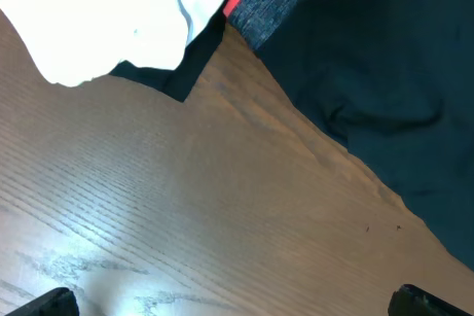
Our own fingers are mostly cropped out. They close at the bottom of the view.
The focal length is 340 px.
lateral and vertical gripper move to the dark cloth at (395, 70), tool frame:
right by 0.16 m, then up by 0.03 m
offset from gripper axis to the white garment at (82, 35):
left by 0.11 m, then up by 0.06 m
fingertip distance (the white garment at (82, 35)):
0.24 m
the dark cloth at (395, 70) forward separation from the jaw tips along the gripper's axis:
0.29 m
